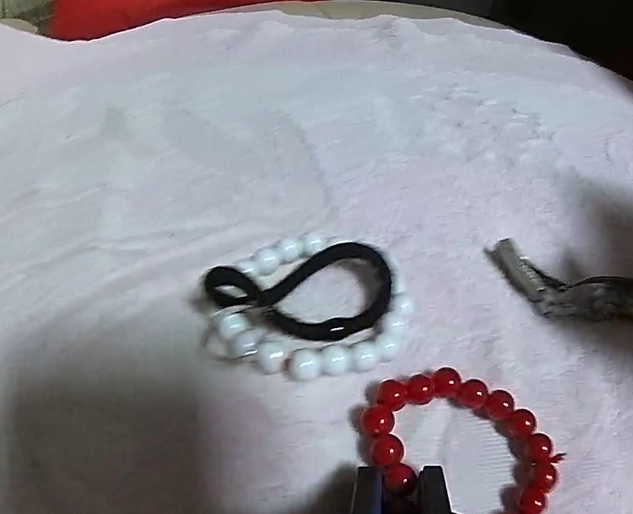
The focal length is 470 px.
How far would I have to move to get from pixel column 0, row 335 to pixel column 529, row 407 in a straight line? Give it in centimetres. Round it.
20 cm
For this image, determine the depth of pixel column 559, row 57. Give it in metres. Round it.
0.39 m
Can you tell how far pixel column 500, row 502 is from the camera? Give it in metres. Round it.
0.11 m
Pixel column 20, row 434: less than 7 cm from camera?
no
